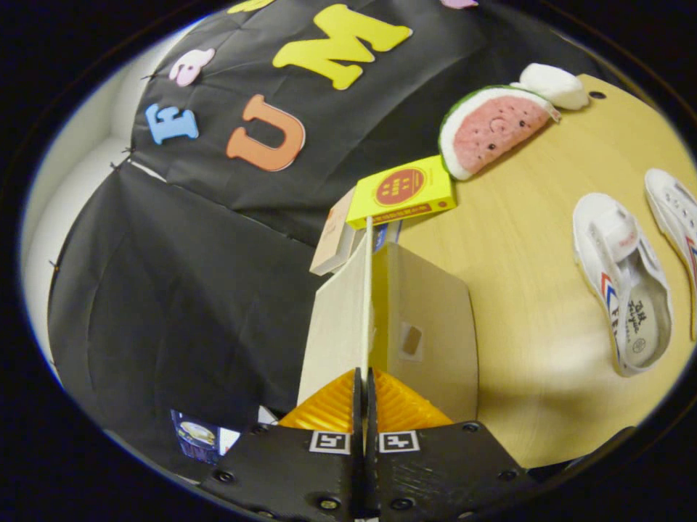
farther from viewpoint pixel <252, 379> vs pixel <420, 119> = pixel <252, 379>
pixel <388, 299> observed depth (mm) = 213
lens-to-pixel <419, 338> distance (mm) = 210
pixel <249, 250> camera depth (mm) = 1012
